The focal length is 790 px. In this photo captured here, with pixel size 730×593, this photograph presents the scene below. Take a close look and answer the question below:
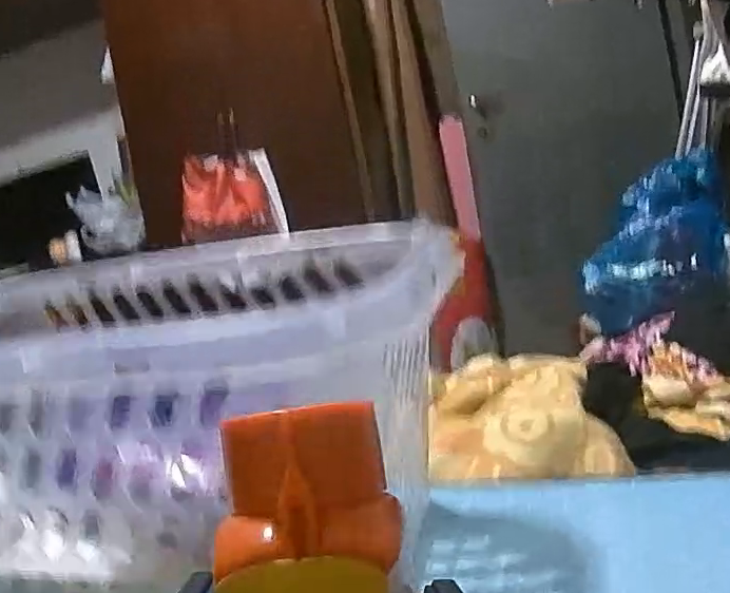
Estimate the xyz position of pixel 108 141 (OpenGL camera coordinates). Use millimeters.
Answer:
(-1035, 653, -3069)

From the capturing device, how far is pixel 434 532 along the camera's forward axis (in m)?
0.339

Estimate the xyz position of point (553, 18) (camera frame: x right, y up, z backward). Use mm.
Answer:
(645, 968, -2546)

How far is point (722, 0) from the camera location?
1.131 metres

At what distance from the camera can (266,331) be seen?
0.212m

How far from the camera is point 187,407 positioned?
8.98 inches

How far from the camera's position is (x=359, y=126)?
2508 mm

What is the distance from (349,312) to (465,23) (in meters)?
2.590

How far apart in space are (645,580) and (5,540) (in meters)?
0.248

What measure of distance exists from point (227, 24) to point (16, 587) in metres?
2.427

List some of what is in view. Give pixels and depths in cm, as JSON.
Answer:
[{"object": "orange cap", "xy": [301, 459], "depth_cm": 12.3}, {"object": "basket", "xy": [122, 389], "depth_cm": 23.0}]

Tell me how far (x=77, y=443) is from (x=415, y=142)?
8.439 feet

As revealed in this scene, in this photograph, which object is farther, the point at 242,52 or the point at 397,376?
the point at 242,52

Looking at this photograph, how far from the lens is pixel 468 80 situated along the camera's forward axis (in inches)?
103.84

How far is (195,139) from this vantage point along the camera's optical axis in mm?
2561

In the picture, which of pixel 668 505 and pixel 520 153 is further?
pixel 520 153

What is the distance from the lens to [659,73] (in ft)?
8.297
